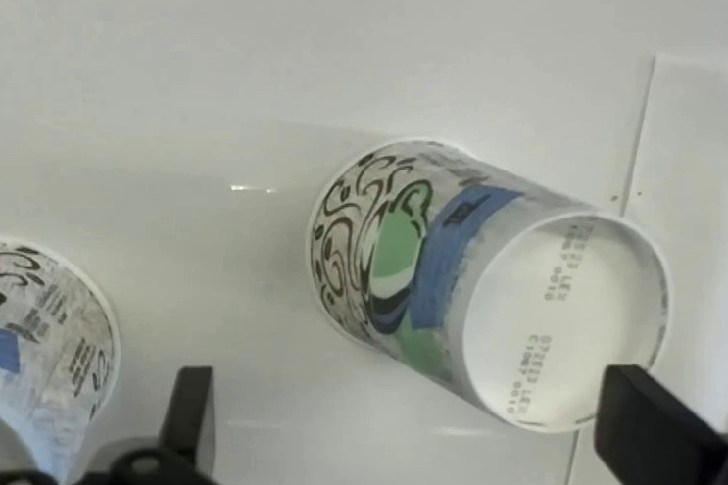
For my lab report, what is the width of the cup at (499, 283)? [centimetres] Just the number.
6.1
